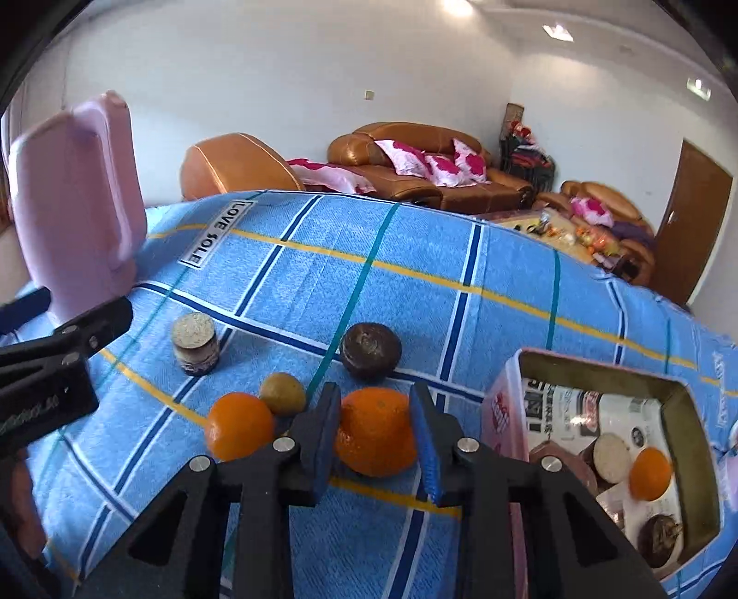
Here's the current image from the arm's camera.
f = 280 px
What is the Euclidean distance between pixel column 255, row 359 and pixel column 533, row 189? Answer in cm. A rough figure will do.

355 cm.

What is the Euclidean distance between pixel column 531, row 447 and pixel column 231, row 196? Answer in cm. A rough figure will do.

36 cm.

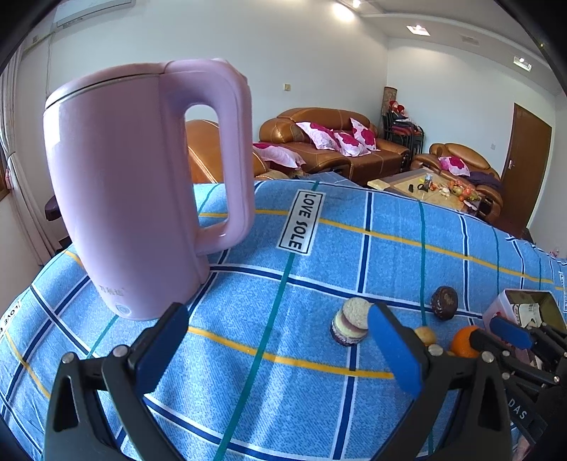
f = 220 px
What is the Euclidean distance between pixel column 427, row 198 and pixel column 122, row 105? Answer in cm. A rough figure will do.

161 cm.

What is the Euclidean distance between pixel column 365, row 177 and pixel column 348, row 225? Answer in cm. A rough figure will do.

214 cm.

